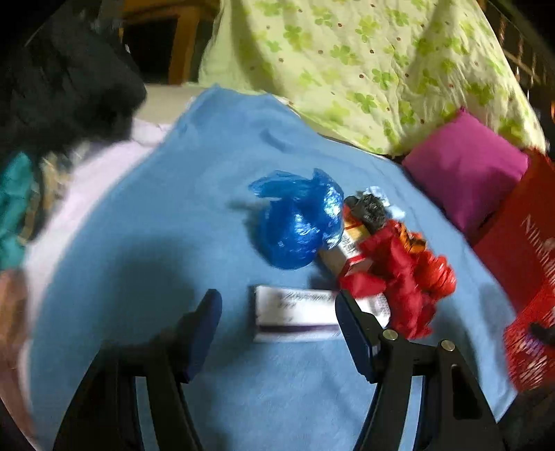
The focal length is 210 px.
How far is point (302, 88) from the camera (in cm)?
60.4
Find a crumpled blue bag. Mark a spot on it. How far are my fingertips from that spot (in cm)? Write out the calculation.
Where the fingertips would meet: at (276, 294), depth ≈ 13.1 cm
Crumpled blue bag: at (298, 222), depth ≈ 17.6 cm
Ahead = object depth − fingertip depth = 17.6 − 13.1 = 4.5 cm
Right of the fingertips ≈ 1.9 cm
Down from the fingertips ≈ -4.8 cm
Total distance = √(ahead² + right² + down²) = √(4.5² + 1.9² + (-4.8)²) = 6.8 cm
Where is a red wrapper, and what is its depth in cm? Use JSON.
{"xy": [406, 278], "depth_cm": 17.1}
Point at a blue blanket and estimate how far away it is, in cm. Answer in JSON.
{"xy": [173, 226], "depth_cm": 21.7}
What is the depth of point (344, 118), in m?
0.655
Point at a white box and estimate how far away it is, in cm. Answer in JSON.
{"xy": [295, 314], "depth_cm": 16.0}
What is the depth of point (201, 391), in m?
0.118
